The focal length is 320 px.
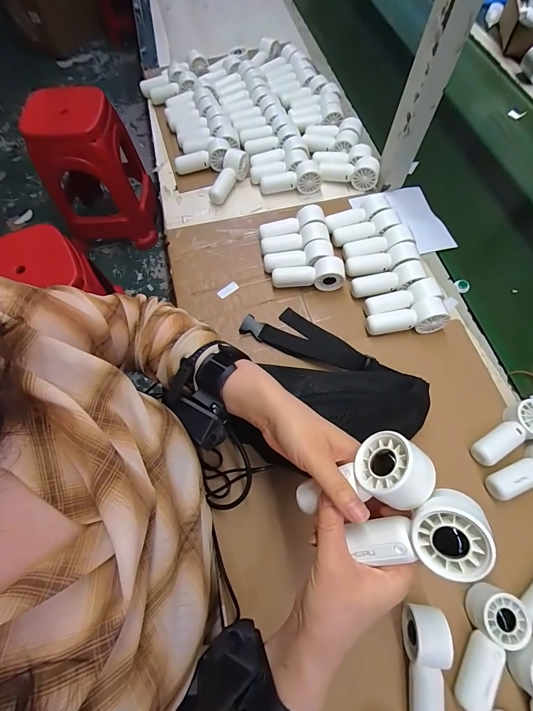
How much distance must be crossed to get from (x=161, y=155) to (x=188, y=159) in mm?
69

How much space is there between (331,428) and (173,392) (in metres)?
0.168

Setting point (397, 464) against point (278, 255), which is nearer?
point (397, 464)

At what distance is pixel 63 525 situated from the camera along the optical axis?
193 mm

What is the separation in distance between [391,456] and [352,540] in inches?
2.78

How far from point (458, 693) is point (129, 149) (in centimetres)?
175.4

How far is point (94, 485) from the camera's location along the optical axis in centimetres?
18.5

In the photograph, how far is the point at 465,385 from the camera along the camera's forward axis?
45.8cm

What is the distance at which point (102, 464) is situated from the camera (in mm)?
190

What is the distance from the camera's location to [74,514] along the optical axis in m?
0.199

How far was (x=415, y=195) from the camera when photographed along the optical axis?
1.946 feet

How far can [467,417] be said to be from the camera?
1.433ft

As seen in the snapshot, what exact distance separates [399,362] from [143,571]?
39.6cm

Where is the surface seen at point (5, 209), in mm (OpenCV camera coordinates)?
(-1250, -699, 1539)

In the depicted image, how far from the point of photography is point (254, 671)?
0.226m

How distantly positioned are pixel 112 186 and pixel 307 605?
4.604ft

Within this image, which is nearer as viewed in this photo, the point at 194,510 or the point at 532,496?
the point at 194,510

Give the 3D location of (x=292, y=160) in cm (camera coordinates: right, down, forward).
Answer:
(4.7, -35.6, 58.5)

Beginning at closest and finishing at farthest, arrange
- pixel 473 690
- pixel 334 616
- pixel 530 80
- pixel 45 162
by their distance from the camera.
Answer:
1. pixel 334 616
2. pixel 473 690
3. pixel 530 80
4. pixel 45 162

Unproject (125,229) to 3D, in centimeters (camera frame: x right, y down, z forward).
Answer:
(-59.0, -52.4, 133.9)

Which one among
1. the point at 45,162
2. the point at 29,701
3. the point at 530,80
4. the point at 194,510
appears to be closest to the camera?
the point at 29,701

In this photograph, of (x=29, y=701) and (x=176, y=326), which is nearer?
(x=29, y=701)

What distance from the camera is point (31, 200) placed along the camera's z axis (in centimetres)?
155.7
